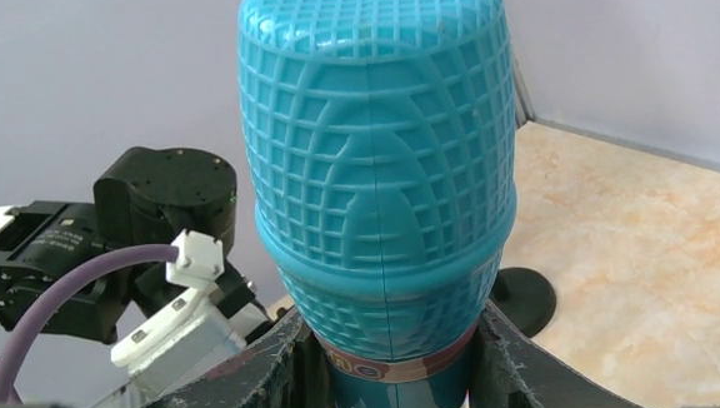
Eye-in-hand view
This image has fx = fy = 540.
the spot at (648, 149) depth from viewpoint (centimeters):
73.1
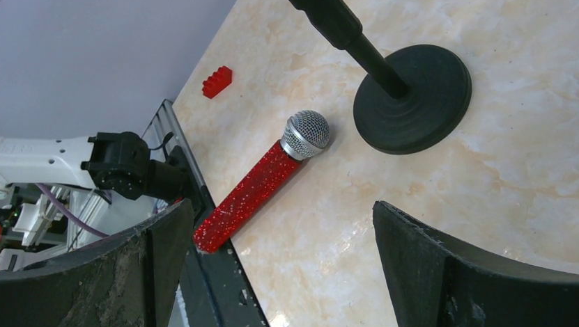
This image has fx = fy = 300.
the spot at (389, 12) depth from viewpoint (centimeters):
34.5
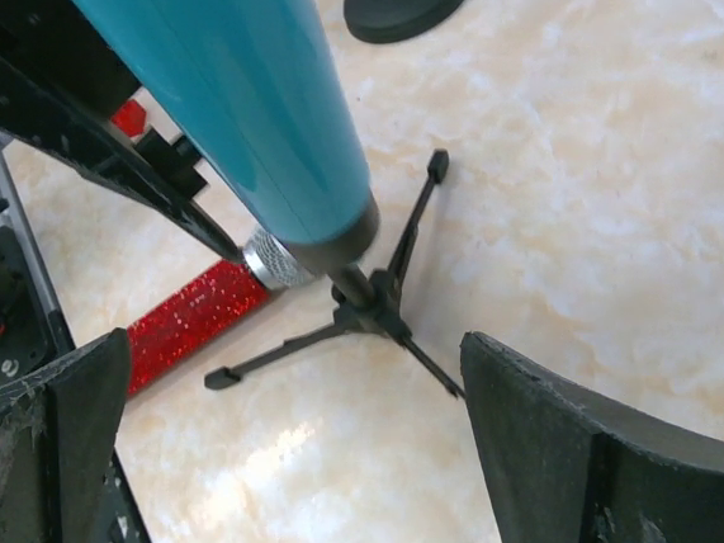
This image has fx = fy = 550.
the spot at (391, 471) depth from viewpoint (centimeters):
29.0
